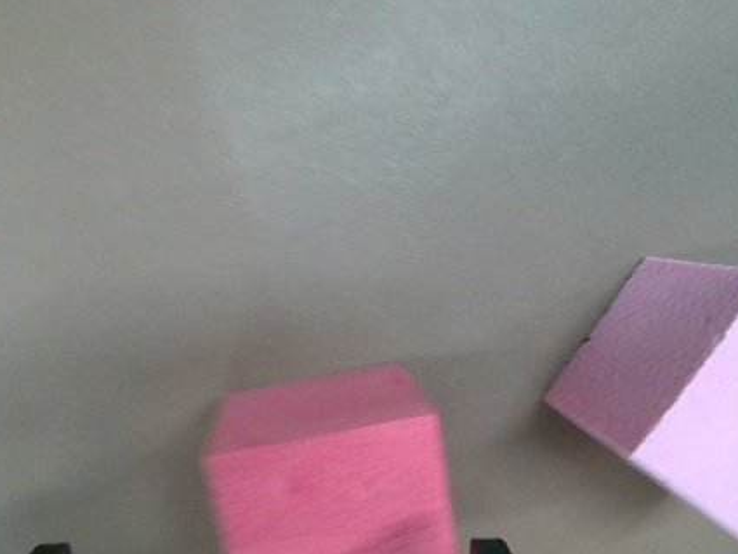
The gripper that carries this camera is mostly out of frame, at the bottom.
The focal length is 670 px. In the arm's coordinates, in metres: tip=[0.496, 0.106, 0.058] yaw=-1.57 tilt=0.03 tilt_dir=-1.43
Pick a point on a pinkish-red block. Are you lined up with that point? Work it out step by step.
Pinkish-red block: at (325, 471)
Going straight down, the gripper lands at: (272, 539)
Gap right in the picture ≈ 0.014 m
Gap up in the picture ≈ 0.017 m
Picture right, in the arm's axes = (cos(yaw), sin(yaw)) = (cos(-1.57), sin(-1.57)) = (0.001, -1.000)
Picture up, in the arm's axes = (-sin(yaw), cos(yaw)) = (1.000, 0.001)
Move = gap right × picture right + gap up × picture up = 0.014 × (0.001, -1.000) + 0.017 × (1.000, 0.001) = (0.017, -0.014) m
Goal = tip + move = (0.496, 0.106) + (0.017, -0.014) = (0.513, 0.092) m
Length of the move = √(0.017² + (-0.014)²) = 0.022 m
Lined up (within 0.02 m)? 0.022 ≥ 0.02, so no
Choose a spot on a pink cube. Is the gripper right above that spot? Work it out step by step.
Pink cube: at (712, 375)
Going straight down, the gripper lands at: (272, 539)
Gap right in the picture ≈ 0.115 m
Gap up in the picture ≈ 0.039 m
Picture right, in the arm's axes = (cos(yaw), sin(yaw)) = (cos(-1.57), sin(-1.57)) = (0.001, -1.000)
Picture up, in the arm's axes = (-sin(yaw), cos(yaw)) = (1.000, 0.001)
Move = gap right × picture right + gap up × picture up = 0.115 × (0.001, -1.000) + 0.039 × (1.000, 0.001) = (0.039, -0.115) m
Goal = tip + move = (0.496, 0.106) + (0.039, -0.115) = (0.535, -0.009) m
Length of the move = √(0.039² + (-0.115)²) = 0.121 m
Lined up (within 0.02 m)? 0.121 ≥ 0.02, so no
